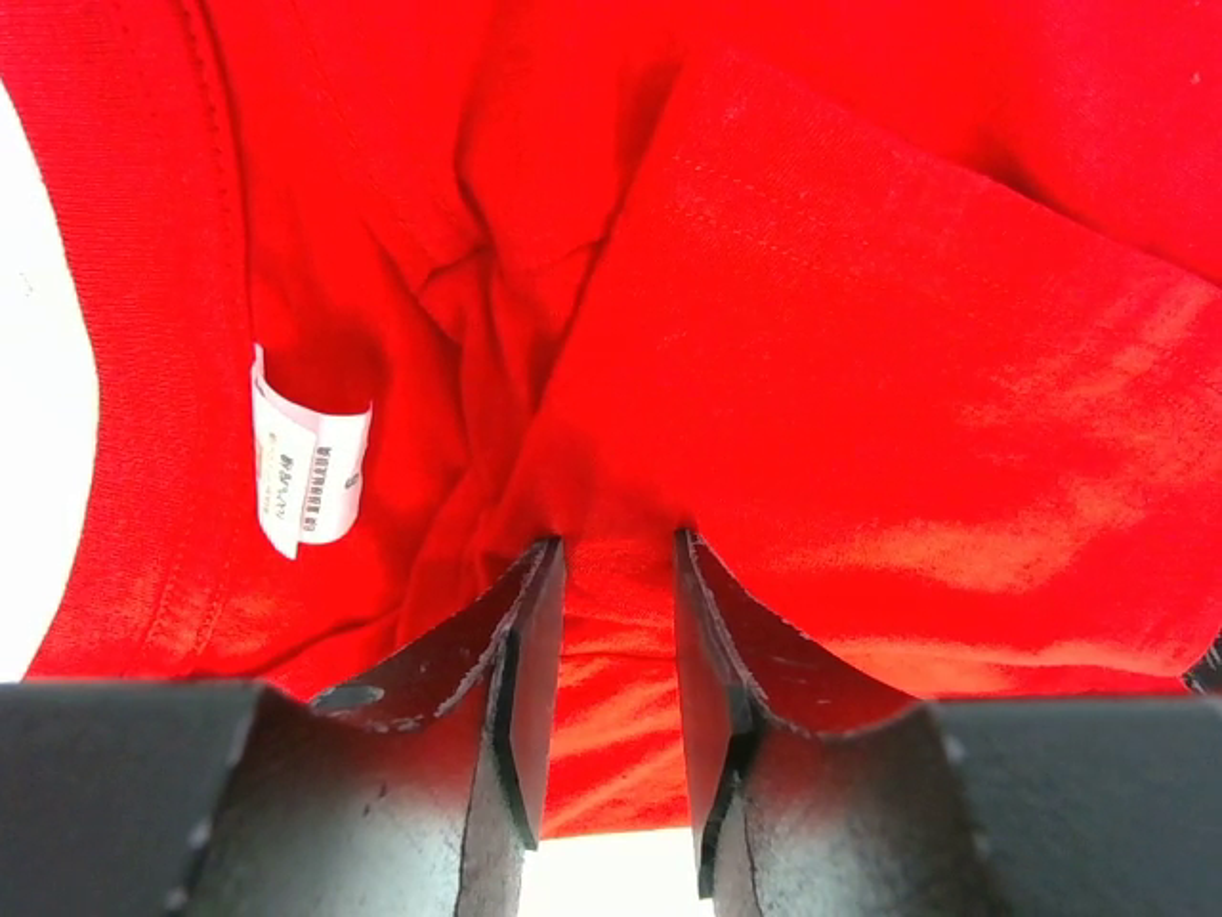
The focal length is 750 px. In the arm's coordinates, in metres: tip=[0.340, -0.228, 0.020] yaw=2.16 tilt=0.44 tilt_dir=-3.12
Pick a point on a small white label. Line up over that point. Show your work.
Small white label: pixel (308, 449)
Where the gripper would land: (613, 555)
Gap right in the picture ≈ -0.049 m
Gap up in the picture ≈ 0.036 m
Picture right, in the arm's axes = (cos(yaw), sin(yaw)) = (cos(2.16), sin(2.16)) = (-0.556, 0.831)
Picture up, in the arm's axes = (-sin(yaw), cos(yaw)) = (-0.831, -0.556)
Move = gap right × picture right + gap up × picture up = -0.049 × (-0.556, 0.831) + 0.036 × (-0.831, -0.556) = (-0.003, -0.061) m
Target = tip + move = (0.340, -0.228) + (-0.003, -0.061) = (0.337, -0.289) m
Distance to move = √((-0.003)² + (-0.061)²) = 0.061 m
Lined up before moving (within 0.02 m)? 0.061 ≥ 0.02, so no
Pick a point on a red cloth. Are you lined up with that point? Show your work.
Red cloth: pixel (837, 287)
Where the gripper would land: (613, 555)
Gap right in the picture ≈ 0.038 m
Gap up in the picture ≈ 0.053 m
Picture right, in the arm's axes = (cos(yaw), sin(yaw)) = (cos(2.16), sin(2.16)) = (-0.556, 0.831)
Picture up, in the arm's axes = (-sin(yaw), cos(yaw)) = (-0.831, -0.556)
Move = gap right × picture right + gap up × picture up = 0.038 × (-0.556, 0.831) + 0.053 × (-0.831, -0.556) = (-0.065, 0.002) m
Target = tip + move = (0.340, -0.228) + (-0.065, 0.002) = (0.275, -0.226) m
Distance to move = √((-0.065)² + 0.002²) = 0.065 m
Lined up (within 0.02 m)? 0.065 ≥ 0.02, so no
